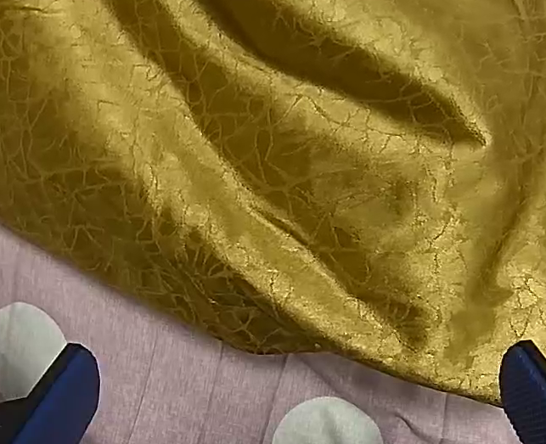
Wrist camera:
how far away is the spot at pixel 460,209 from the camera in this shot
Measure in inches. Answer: Roughly 8.1 in.
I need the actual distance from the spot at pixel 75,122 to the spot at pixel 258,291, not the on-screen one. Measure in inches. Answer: It comes to 5.0 in.
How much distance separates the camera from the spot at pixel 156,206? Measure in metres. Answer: Estimated at 0.241 m.
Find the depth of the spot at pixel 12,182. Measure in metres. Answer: Roughly 0.273 m.
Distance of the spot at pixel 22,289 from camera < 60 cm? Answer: yep
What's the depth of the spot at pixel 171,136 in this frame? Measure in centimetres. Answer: It's about 24.4 cm away.
